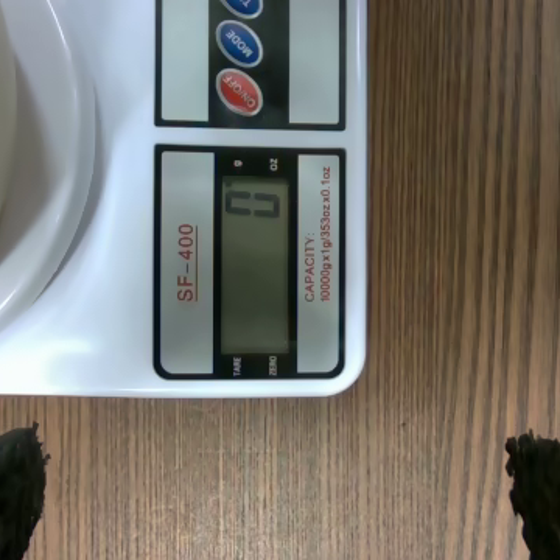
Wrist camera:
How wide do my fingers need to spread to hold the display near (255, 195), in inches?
0.8 in
